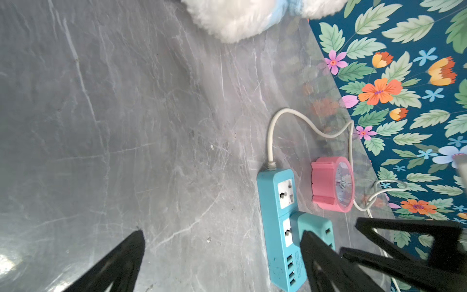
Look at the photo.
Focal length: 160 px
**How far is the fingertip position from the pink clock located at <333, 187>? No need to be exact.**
286mm.

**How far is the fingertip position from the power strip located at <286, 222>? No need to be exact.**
167mm.

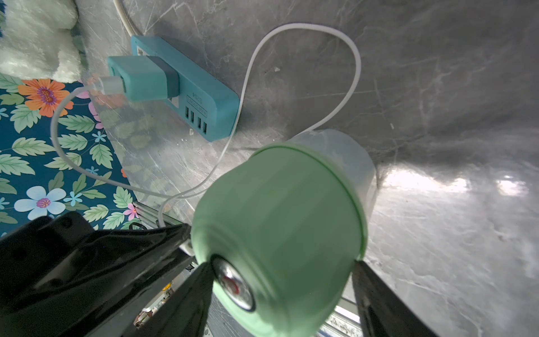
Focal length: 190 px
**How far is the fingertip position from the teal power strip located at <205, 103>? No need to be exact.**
153mm.

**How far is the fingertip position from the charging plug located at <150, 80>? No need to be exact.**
193mm.

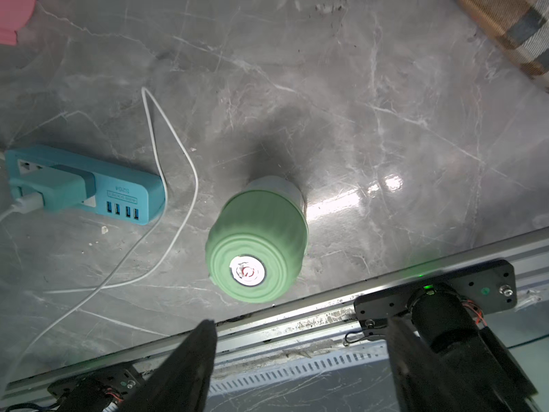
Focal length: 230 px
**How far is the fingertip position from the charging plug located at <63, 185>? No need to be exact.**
269mm.

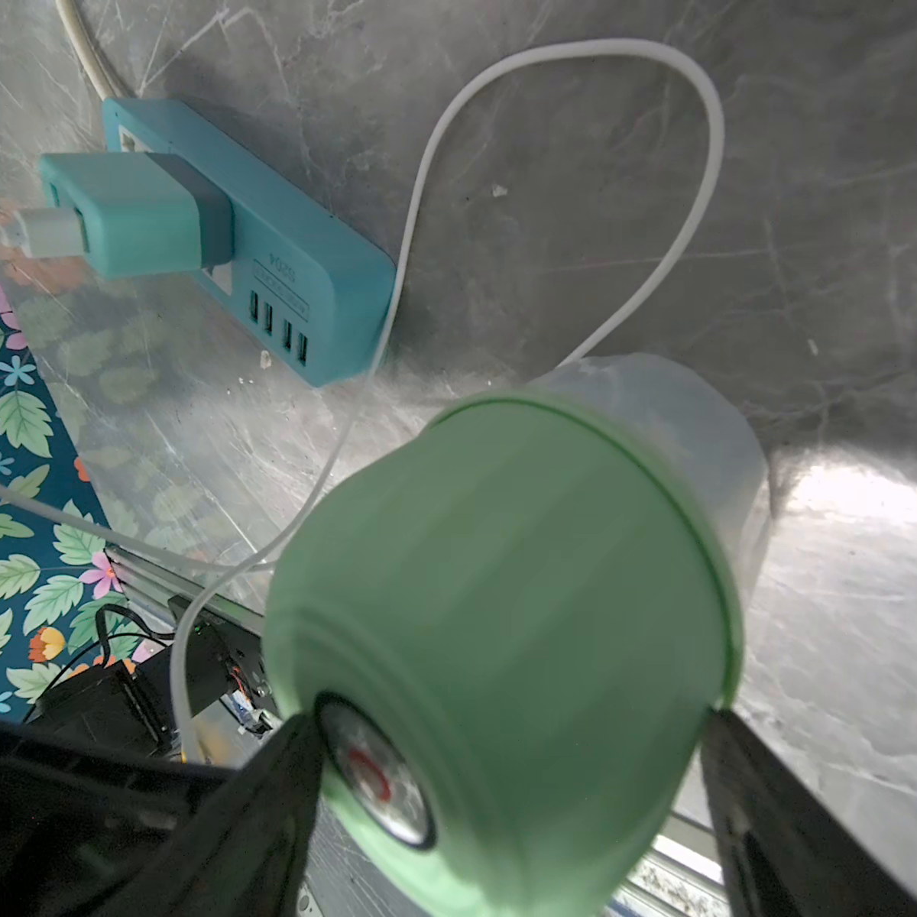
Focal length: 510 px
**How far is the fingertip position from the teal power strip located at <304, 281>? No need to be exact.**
152mm.

